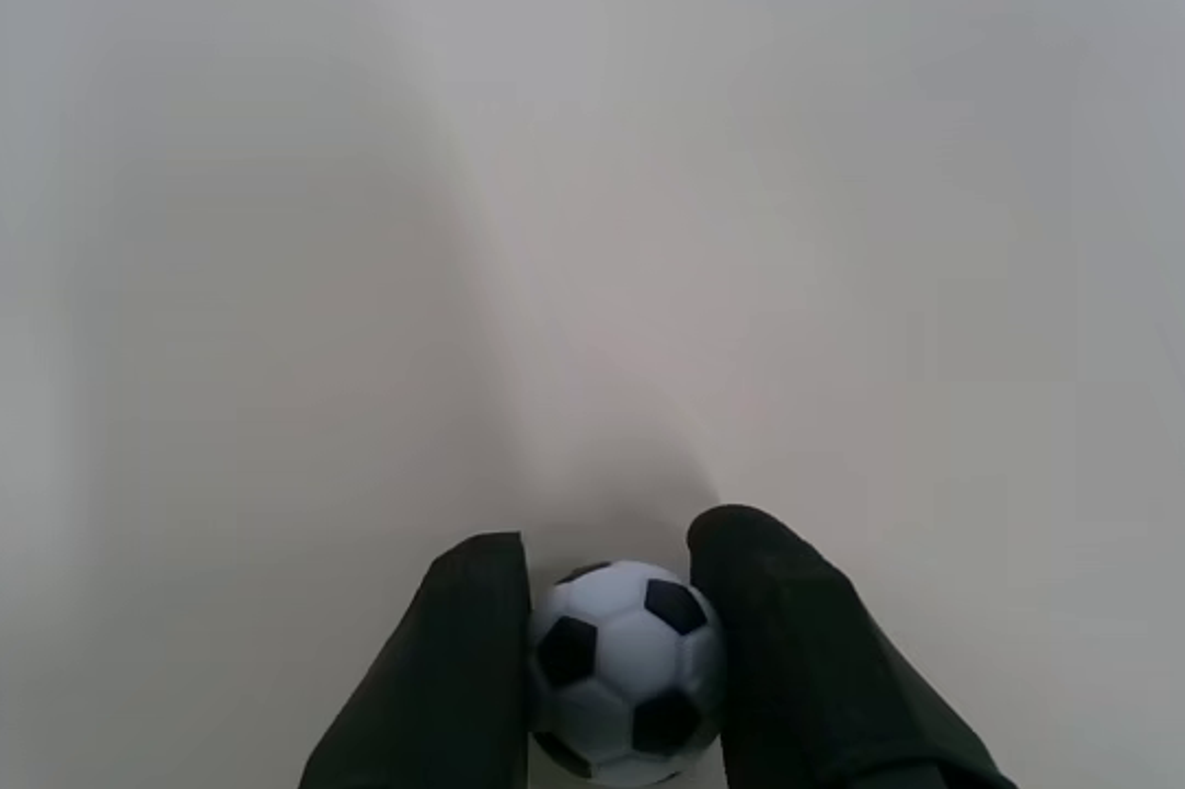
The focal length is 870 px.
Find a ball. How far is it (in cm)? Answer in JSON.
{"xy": [627, 669], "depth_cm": 7.8}
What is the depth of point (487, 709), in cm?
6.7
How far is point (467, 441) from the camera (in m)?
0.115
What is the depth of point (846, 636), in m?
0.070
